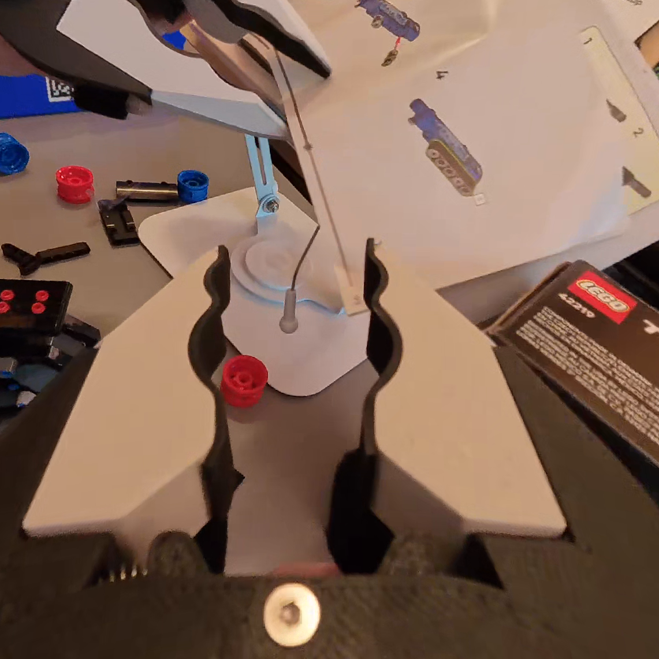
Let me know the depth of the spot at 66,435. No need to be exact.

Roughly 7 cm from the viewpoint.

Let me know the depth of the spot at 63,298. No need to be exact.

Roughly 23 cm from the viewpoint.

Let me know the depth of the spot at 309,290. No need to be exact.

Roughly 40 cm from the viewpoint.

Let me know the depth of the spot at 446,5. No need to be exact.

Roughly 20 cm from the viewpoint.

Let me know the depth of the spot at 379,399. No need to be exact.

Roughly 8 cm from the viewpoint.

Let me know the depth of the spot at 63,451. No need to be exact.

Roughly 7 cm from the viewpoint.

